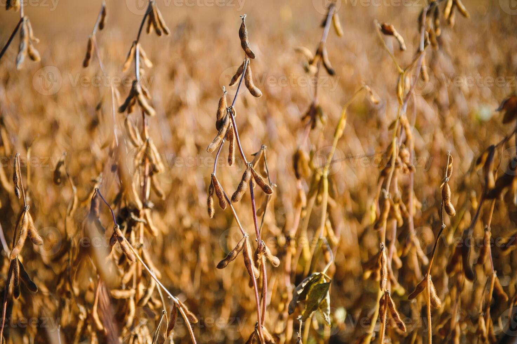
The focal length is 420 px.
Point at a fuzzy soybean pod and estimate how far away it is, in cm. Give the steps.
Location: (245, 39)
Edges: (240, 16), (250, 58)
Size in the image = √((250 - 240)² + (58 - 16)²) = 43 px
Physical size ≈ 3.7 cm
Depth = focal length · physical size / size in the image = 420 · 3.7 / 43 = 36.1 cm
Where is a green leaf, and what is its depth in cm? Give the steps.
Location: (303, 290)
Edges: (288, 310), (318, 272)
Size in the image = √((318 - 288)² + (310 - 272)²) = 48 px
Physical size ≈ 4.8 cm
Depth = focal length · physical size / size in the image = 420 · 4.8 / 48 = 42.0 cm
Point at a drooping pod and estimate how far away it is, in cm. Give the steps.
Location: (22, 44)
Edges: (19, 68), (26, 17)
Size in the image = √((26 - 19)² + (68 - 17)²) = 51 px
Physical size ≈ 5.7 cm
Depth = focal length · physical size / size in the image = 420 · 5.7 / 51 = 46.9 cm
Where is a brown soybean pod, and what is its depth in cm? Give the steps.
Location: (383, 268)
Edges: (382, 242), (383, 290)
Size in the image = √((383 - 382)² + (290 - 242)²) = 48 px
Physical size ≈ 4.6 cm
Depth = focal length · physical size / size in the image = 420 · 4.6 / 48 = 40.2 cm
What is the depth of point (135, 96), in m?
0.451
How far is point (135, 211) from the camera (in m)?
0.471
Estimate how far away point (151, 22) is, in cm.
45.6
